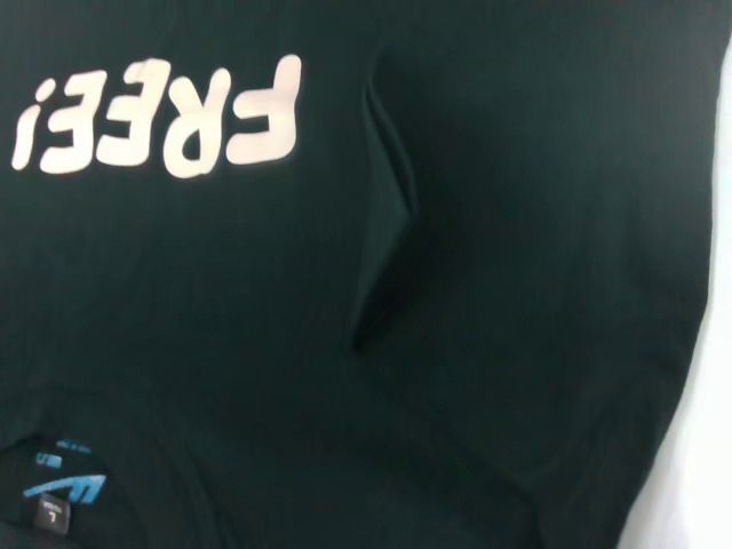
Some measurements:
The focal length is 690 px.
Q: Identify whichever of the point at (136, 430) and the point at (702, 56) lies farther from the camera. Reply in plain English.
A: In this photo, of the point at (136, 430) and the point at (702, 56), the more distant one is the point at (136, 430).
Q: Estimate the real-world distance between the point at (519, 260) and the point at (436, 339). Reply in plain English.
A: In the real scene, the point at (519, 260) and the point at (436, 339) are separated by 38 millimeters, point to point.
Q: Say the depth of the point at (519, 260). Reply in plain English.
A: The distance between the camera and the point at (519, 260) comes out to 226 millimeters.
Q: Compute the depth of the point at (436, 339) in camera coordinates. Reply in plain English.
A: The estimated depth of the point at (436, 339) from the camera is 231 millimeters.
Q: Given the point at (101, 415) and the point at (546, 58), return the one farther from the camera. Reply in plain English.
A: In terms of distance to the camera, between the point at (101, 415) and the point at (546, 58) the larger belongs to the point at (101, 415).
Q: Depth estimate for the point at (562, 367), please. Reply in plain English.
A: The point at (562, 367) is at a depth of 211 millimeters.
